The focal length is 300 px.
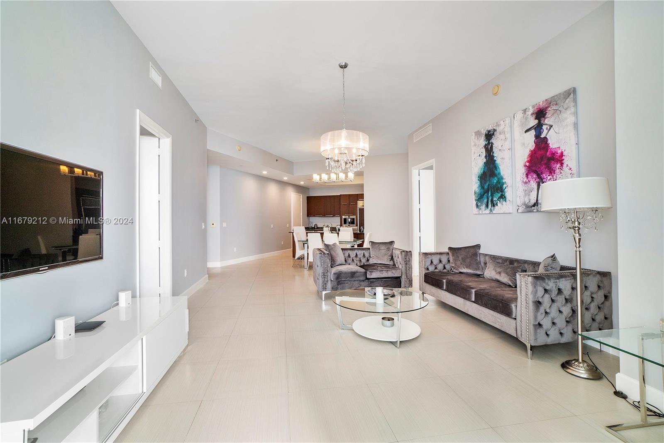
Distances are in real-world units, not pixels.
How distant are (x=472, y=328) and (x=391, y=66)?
10.5 ft

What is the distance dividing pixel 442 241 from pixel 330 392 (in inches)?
150

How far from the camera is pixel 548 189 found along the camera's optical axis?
96.2 inches

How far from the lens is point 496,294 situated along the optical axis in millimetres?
2963

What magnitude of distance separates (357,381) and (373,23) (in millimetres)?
3148

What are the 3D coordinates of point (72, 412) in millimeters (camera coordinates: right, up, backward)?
(-1239, -910, -1418)

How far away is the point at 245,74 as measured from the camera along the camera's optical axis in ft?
12.3

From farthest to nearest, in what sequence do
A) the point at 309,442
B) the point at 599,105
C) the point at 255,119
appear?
the point at 255,119 → the point at 599,105 → the point at 309,442

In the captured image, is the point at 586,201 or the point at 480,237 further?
the point at 480,237

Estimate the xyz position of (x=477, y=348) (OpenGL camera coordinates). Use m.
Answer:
(1.38, -1.20, -2.80)

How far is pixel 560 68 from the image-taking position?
9.97 feet

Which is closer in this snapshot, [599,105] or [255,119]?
[599,105]

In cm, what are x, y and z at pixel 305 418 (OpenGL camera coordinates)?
(-16, -120, -181)

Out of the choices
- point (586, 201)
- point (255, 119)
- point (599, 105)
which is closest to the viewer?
point (586, 201)

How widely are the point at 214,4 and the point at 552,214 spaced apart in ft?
12.6

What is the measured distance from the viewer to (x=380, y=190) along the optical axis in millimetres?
8031

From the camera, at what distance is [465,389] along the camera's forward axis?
2111mm

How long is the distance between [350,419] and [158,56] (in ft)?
13.2

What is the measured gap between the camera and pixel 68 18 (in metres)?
2.00

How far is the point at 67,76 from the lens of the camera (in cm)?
197

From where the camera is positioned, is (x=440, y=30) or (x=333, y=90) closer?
(x=440, y=30)

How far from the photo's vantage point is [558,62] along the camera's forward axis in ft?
10.0

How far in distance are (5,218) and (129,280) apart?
1.41 metres
